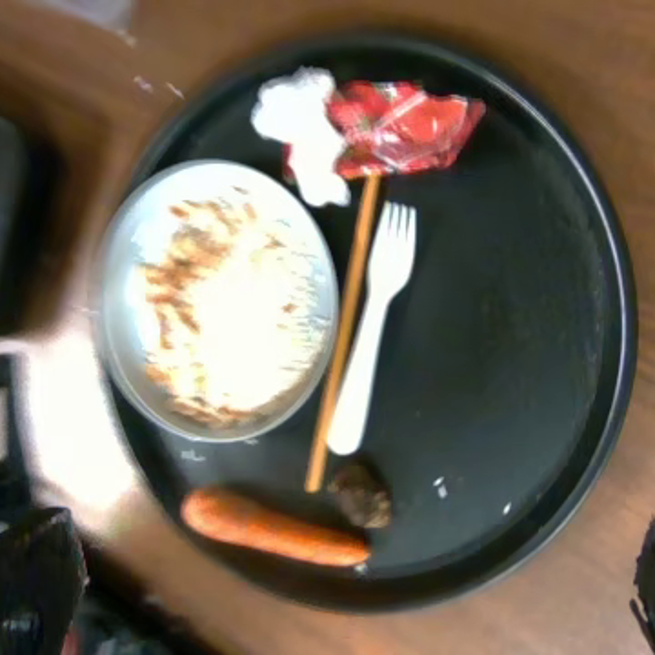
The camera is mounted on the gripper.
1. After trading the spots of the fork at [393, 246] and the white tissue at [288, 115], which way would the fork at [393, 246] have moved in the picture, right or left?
Left
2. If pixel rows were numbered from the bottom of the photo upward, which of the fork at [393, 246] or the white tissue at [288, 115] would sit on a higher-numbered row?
The white tissue
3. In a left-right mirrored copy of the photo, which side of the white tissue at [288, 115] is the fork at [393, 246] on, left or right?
Left
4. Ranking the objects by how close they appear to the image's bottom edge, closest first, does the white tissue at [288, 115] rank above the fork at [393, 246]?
No
